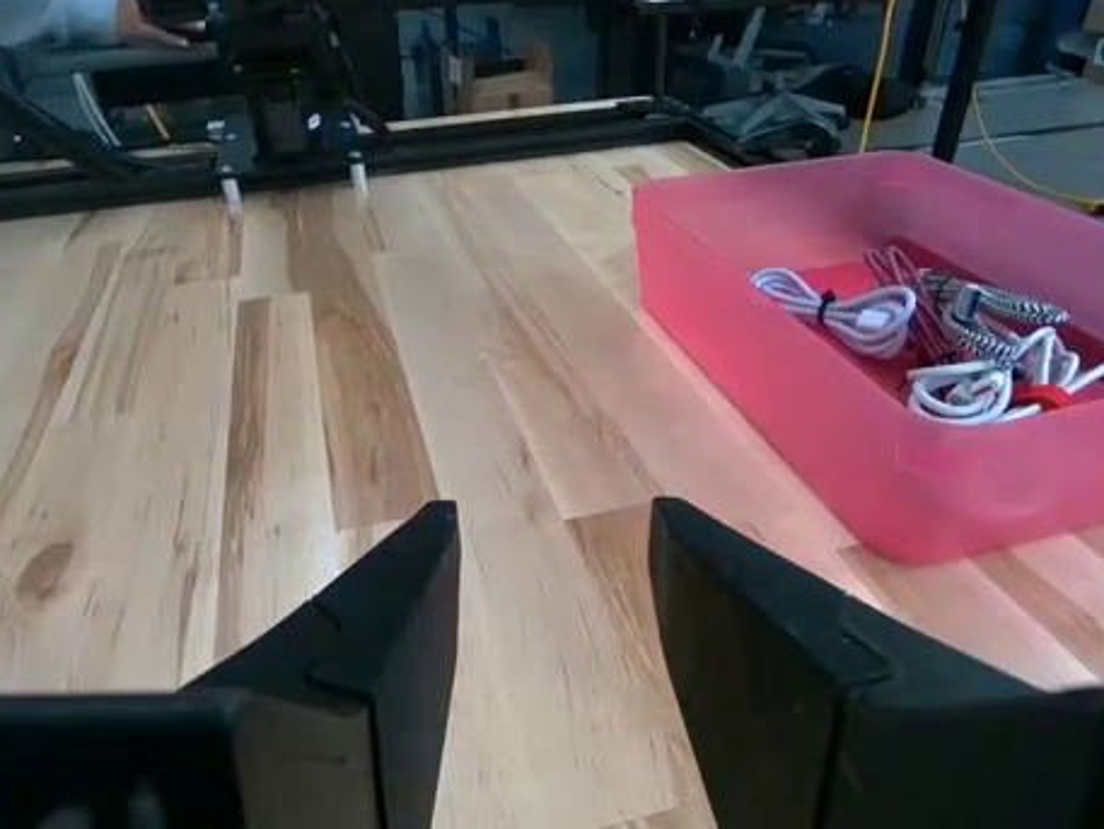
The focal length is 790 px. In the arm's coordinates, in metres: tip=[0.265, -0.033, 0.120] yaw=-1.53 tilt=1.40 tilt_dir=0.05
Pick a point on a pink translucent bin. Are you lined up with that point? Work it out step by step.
Pink translucent bin: at (945, 491)
Where the gripper would land, going straight down: below the image
Offset right in the image ≈ 0.136 m
Offset up in the image ≈ 0.122 m
Image right, in the arm's axes = (cos(yaw), sin(yaw)) = (cos(-1.53), sin(-1.53)) = (0.041, -0.999)
Image up, in the arm's axes = (-sin(yaw), cos(yaw)) = (0.999, 0.041)
Move = offset right × image right + offset up × image up = 0.136 × (0.041, -0.999) + 0.122 × (0.999, 0.041) = (0.127, -0.131) m
New position = tip + move = (0.265, -0.033) + (0.127, -0.131) = (0.392, -0.164) m
Distance to move = √(0.127² + (-0.131)²) = 0.182 m
Lined up (within 0.02 m)? 0.182 ≥ 0.02, so no
